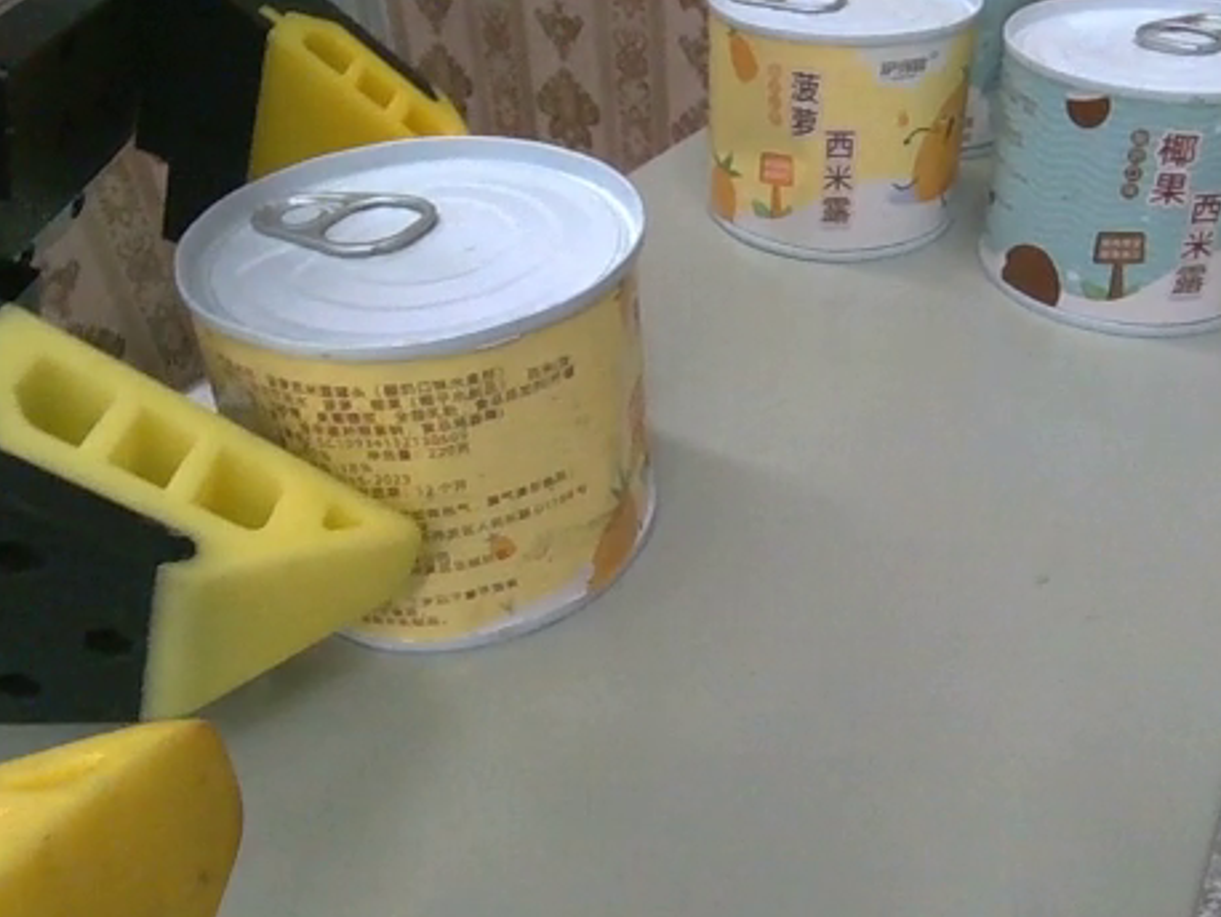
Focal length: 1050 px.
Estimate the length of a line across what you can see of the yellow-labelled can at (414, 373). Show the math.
True size ≈ 9.0 cm
Opposite edges: (406, 143), (425, 647)
Apparent size = sqrt((425 - 406)^2 + (647 - 143)^2) = 504 px
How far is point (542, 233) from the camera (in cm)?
17.1
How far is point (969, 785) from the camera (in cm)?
15.5
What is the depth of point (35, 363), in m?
0.13
